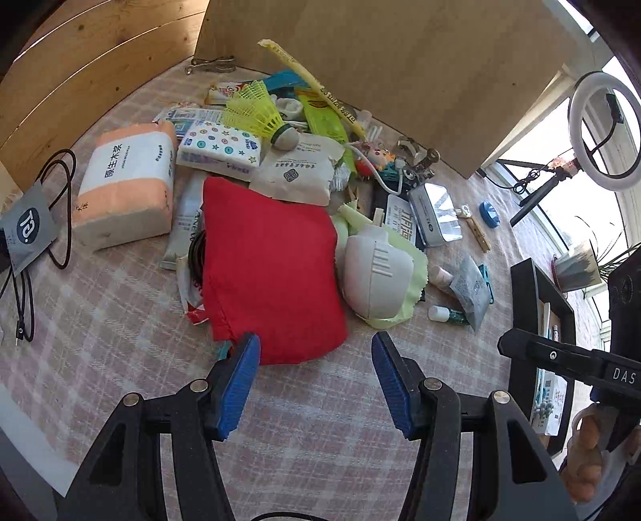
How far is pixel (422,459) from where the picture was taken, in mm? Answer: 46 millimeters from the camera.
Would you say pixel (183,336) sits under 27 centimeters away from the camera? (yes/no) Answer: yes
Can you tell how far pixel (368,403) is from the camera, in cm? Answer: About 18.6 centimeters.
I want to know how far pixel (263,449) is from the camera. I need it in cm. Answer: Pixel (263,449) sits about 14.8 centimeters away.
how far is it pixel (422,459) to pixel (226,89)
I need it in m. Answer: I'd say 0.392 meters.
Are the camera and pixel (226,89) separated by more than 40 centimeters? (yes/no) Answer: no
